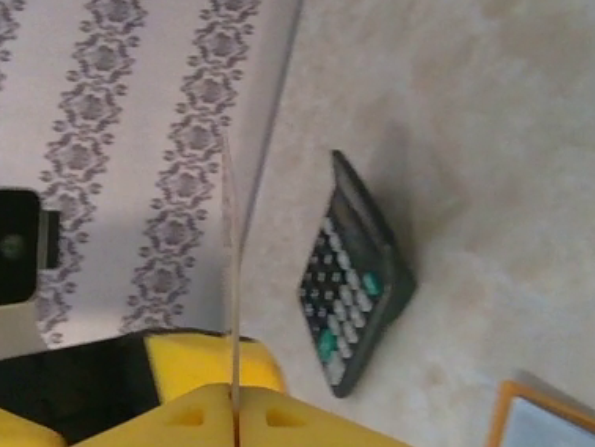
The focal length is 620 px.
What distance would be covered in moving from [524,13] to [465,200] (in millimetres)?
116

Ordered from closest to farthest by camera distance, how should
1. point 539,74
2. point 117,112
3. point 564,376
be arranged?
point 564,376 → point 539,74 → point 117,112

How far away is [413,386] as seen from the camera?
0.392m

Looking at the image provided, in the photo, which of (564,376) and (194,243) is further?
(194,243)

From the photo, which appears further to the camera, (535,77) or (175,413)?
(535,77)

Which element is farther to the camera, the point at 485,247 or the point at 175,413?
the point at 485,247

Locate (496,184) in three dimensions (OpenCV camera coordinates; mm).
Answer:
(112, -22, 364)

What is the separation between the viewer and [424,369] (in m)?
0.386

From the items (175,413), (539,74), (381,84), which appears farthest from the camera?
(381,84)

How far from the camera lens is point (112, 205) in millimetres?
710

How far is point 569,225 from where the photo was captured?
0.314 metres

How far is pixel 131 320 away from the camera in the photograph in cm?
72.9

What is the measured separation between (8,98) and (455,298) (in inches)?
20.79

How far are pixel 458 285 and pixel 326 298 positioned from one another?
0.403 feet

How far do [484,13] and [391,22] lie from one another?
0.122 m

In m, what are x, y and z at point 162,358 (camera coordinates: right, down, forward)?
(-0.048, 0.048, 0.218)

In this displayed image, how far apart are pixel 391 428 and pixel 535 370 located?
0.394 ft

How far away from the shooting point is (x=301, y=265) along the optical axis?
567mm

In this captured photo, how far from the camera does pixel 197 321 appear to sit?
76.4 centimetres

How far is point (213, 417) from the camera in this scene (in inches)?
3.18

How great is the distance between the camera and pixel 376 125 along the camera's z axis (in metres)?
0.502

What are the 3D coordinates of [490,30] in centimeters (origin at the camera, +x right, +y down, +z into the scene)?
(12.1, -12.2, 39.9)

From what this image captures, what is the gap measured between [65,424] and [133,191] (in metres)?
0.533
